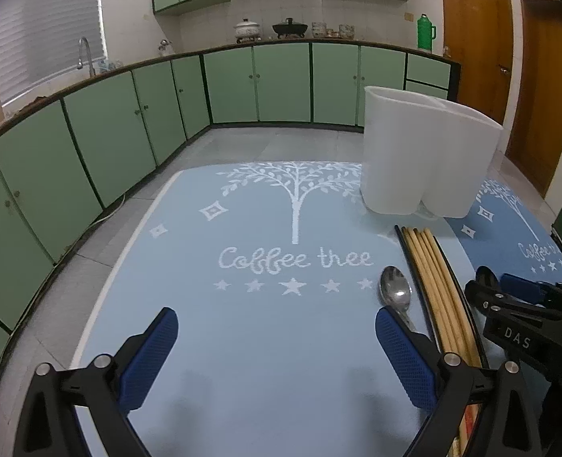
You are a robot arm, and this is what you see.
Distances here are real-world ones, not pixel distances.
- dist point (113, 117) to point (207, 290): 1378 millimeters.
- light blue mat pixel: (261, 346)
